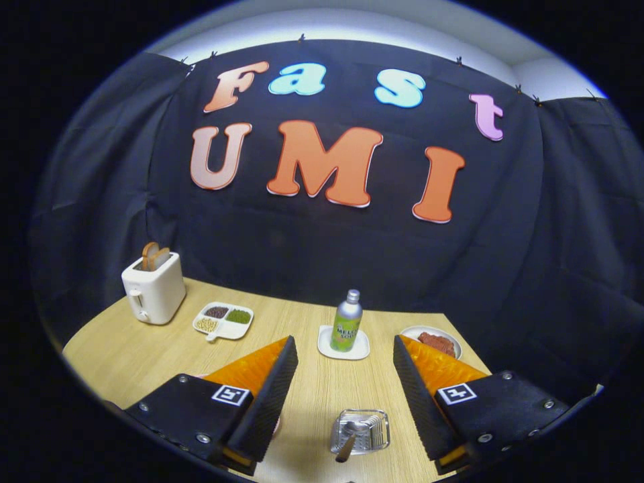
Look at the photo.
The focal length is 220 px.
From the camera's viewpoint, the farther of the point at (442, 257) and the point at (392, 330) is the point at (442, 257).
As far as I can tell, the point at (506, 348) is 58.3 cm from the camera.
Of the point at (390, 221) and the point at (175, 287), the one with the larger depth is the point at (390, 221).
As far as I can tell, the point at (267, 217) is 72.7 cm from the camera.
Between the point at (515, 165) and the point at (392, 330), the distance is 87.1 cm.
The estimated distance from the point at (506, 348) to the point at (175, 287) is 127.6 cm.
The point at (515, 165) lies at roughly 57.0 cm from the camera.
